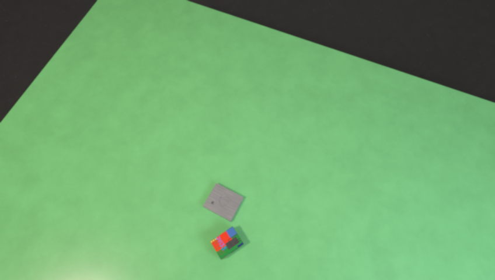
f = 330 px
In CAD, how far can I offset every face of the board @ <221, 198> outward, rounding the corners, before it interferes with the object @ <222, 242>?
1.6 centimeters.

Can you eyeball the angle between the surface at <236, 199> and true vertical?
90 degrees.

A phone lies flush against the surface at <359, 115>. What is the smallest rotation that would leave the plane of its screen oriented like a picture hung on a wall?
90 degrees.

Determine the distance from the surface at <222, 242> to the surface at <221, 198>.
12.4 centimeters.

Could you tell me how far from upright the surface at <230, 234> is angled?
90 degrees.

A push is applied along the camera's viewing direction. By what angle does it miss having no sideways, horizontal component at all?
23 degrees.

